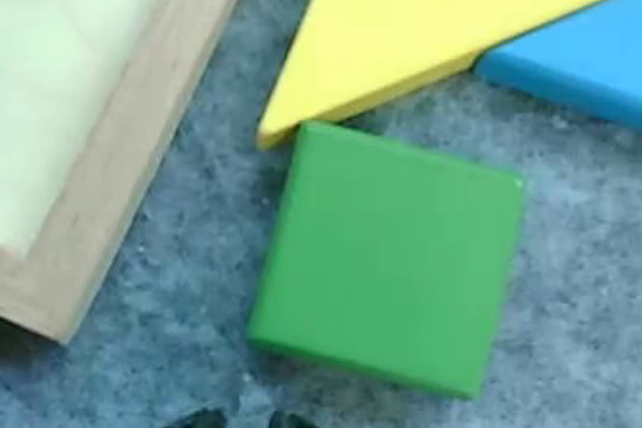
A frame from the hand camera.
A gripper closing on the green square needs an opening of about 3.5cm.
The photo places the blue triangle at a depth of 13.3cm.
The range from the camera to the green square is 12.5cm.
